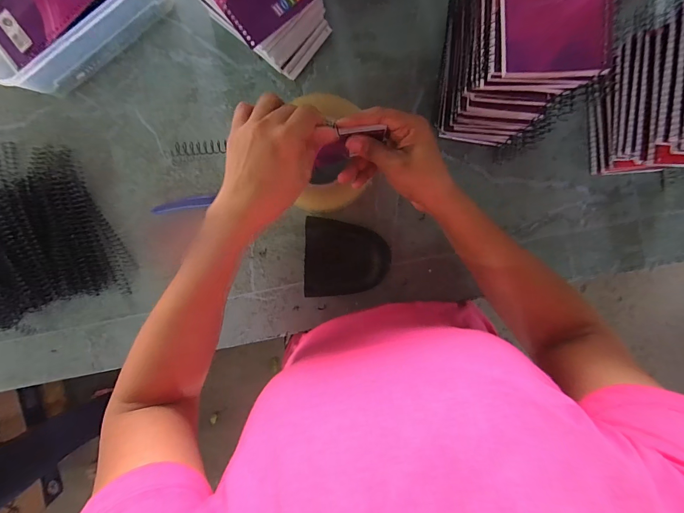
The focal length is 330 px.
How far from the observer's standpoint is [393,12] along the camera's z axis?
1.368 ft

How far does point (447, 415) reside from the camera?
0.661ft

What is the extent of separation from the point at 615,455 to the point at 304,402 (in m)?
0.180

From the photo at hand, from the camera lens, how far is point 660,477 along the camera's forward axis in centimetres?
17.0

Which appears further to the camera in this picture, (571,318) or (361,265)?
(361,265)

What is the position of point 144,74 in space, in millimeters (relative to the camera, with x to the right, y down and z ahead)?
(-255, -234, 426)

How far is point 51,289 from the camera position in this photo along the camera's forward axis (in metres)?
0.418

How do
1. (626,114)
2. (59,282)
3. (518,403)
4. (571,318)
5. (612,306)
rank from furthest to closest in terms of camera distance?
(612,306), (59,282), (626,114), (571,318), (518,403)

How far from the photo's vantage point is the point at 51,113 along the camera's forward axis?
17.00 inches

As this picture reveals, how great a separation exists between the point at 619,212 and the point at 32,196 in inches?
29.53

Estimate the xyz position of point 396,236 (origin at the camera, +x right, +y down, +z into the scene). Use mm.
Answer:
(72, -27, 434)

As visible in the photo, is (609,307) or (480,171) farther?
(609,307)

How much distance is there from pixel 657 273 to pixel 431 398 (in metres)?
1.642

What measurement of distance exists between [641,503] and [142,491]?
28.2 cm

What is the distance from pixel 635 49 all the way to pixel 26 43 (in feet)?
2.347

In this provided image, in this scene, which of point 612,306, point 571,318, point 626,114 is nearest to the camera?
point 571,318

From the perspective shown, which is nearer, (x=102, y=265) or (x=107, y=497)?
(x=107, y=497)

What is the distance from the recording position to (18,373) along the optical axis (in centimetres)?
46.9

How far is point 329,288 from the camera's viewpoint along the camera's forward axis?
0.405 m

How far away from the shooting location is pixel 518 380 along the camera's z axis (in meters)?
0.219

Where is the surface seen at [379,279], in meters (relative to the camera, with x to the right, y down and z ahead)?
(0.047, 0.029, 0.417)

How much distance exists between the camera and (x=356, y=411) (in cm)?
21.3

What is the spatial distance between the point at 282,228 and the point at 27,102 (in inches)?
14.50
